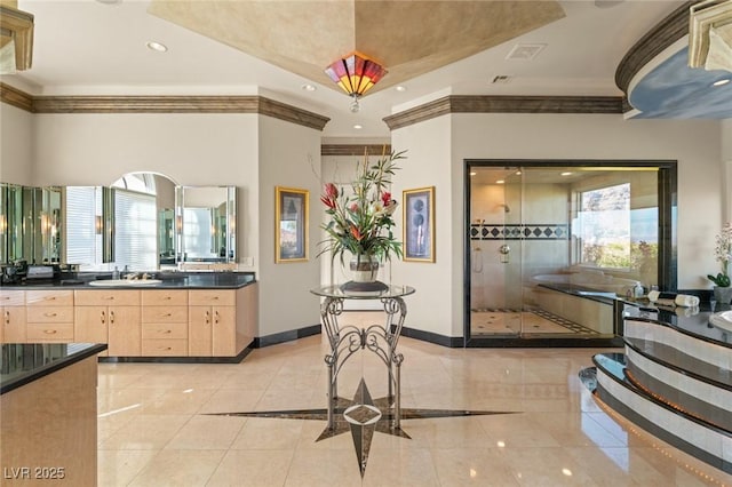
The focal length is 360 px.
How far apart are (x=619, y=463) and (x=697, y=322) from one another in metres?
1.93

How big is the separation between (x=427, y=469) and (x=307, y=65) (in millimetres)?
3829

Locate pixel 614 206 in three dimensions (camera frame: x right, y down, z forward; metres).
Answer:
(3.68, -0.55, 5.36)

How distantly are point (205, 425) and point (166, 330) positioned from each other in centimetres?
170

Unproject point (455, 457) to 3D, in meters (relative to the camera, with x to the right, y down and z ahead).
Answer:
(0.60, 1.42, 2.40)

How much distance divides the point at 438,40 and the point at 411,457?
351cm

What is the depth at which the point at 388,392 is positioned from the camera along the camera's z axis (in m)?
3.33

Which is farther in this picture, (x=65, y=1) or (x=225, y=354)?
(x=225, y=354)

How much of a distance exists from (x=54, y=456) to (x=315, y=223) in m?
4.30

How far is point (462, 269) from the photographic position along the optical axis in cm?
482

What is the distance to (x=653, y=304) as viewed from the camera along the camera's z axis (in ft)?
14.1

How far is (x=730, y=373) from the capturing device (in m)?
2.70

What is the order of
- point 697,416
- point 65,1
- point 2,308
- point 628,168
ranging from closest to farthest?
point 697,416
point 65,1
point 2,308
point 628,168

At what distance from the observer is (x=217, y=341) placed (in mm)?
4129

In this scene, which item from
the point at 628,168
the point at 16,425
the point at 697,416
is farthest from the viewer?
the point at 628,168

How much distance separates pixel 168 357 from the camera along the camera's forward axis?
4.16 m

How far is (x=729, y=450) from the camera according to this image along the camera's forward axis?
232 centimetres

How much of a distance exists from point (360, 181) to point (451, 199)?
2.31 m

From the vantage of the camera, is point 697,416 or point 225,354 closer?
point 697,416

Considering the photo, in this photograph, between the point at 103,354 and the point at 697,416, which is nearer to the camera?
the point at 697,416

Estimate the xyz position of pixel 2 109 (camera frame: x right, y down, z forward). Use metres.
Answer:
(-4.33, -1.60, 4.32)

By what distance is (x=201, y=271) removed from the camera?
4.73 meters

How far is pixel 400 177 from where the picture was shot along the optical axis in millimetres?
5391
